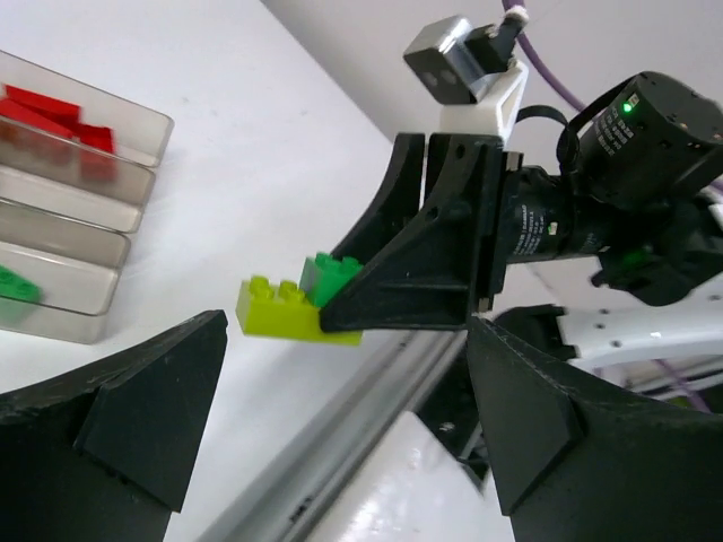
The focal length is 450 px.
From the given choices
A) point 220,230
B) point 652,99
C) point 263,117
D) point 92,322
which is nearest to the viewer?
point 652,99

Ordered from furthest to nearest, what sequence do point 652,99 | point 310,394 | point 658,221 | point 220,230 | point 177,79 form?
1. point 177,79
2. point 220,230
3. point 310,394
4. point 658,221
5. point 652,99

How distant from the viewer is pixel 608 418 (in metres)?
0.065

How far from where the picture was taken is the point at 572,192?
26.5 cm

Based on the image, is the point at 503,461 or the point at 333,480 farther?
the point at 333,480

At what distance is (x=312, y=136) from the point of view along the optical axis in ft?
2.155

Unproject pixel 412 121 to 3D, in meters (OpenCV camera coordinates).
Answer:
(0.089, -0.267, 0.769)

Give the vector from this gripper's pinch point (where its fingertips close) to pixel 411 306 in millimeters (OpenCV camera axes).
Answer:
(33, 0, 88)

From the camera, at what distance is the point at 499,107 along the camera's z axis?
228 millimetres

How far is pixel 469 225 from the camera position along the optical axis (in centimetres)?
22.6

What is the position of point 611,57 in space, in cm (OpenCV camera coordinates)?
(32.4, -28.2, 56.7)

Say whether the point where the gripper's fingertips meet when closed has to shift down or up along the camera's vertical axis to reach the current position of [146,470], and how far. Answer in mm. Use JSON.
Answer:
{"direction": "down", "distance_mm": 27}

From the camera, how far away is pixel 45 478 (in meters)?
0.067

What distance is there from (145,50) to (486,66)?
522 mm

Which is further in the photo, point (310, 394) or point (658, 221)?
point (310, 394)

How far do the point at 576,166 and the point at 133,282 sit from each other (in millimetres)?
377

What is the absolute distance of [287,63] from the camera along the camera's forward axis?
0.720 meters

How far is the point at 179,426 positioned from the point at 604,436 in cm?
9.8

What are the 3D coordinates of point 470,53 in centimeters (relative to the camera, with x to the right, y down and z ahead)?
(5.5, -11.3, 22.4)

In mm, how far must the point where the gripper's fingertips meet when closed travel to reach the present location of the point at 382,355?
379

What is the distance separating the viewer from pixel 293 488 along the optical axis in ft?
1.306

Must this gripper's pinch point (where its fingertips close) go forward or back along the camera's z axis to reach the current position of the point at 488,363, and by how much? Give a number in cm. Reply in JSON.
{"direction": "back", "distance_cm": 2.7}

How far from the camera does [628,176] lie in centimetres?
23.6

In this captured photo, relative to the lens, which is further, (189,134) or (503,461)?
(189,134)

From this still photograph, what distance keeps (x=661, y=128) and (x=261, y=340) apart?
367 millimetres

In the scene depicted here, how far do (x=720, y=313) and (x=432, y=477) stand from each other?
32.0 cm

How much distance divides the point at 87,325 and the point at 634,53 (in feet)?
2.214
